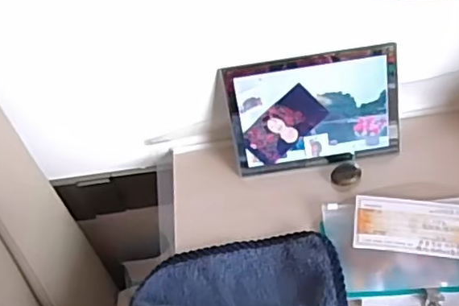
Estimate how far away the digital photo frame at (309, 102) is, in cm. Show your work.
Opposite edges: (230, 123), (398, 98)
Real size ≈ 20.1 cm
Size in the image = √((398 − 230)² + (123 − 98)²) = 170 px
Focal length ≈ 580 px
Depth = focal length × real size / size in the image = 580 × 20.1 / 170 = 68.6 cm
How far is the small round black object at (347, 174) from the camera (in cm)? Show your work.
Opposite edges: (330, 175), (361, 175)
Real size ≈ 3.8 cm
Size in the image = 361 − 330 = 31 px
Depth = focal length × real size / size in the image = 580 × 3.8 / 31 = 71.1 cm
